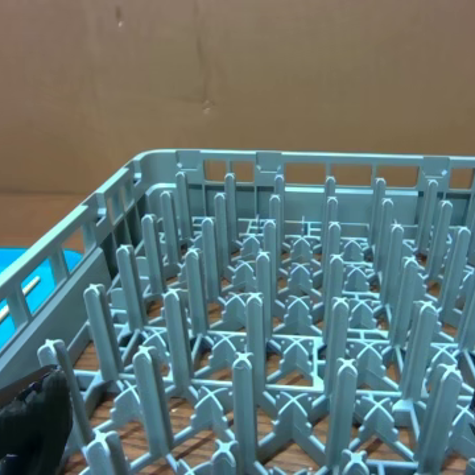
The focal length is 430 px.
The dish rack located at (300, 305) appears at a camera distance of 35.7 centimeters.
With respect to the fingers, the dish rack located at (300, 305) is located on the right.
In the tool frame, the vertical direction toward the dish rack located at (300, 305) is down.
